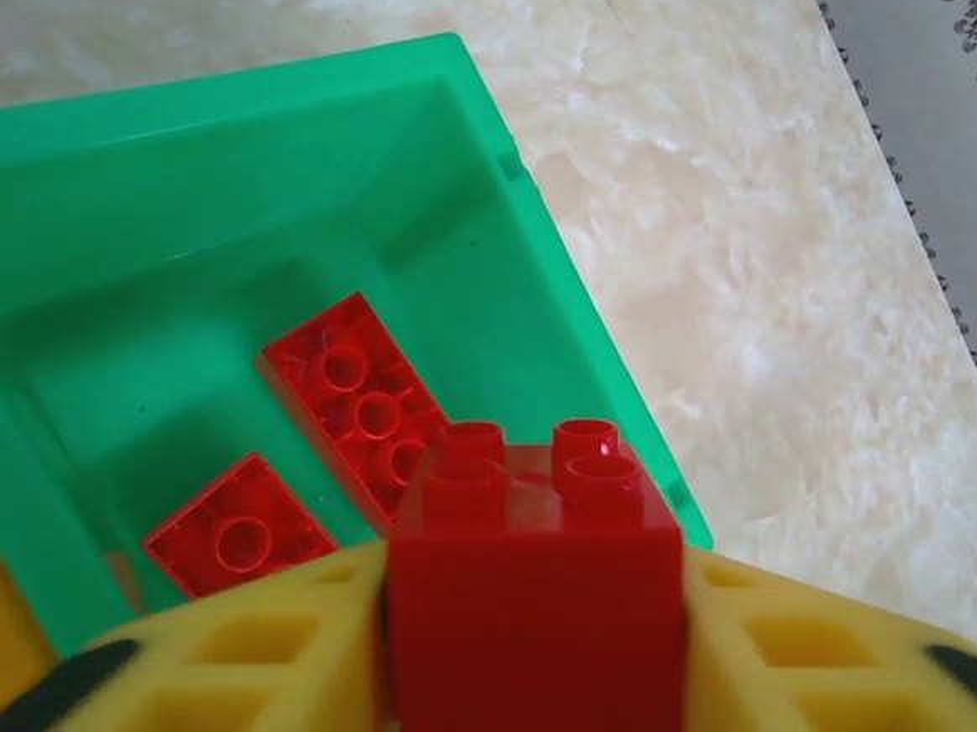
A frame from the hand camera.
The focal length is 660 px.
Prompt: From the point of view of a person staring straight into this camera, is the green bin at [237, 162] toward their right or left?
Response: Right.

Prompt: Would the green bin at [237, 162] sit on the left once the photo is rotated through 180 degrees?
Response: No.

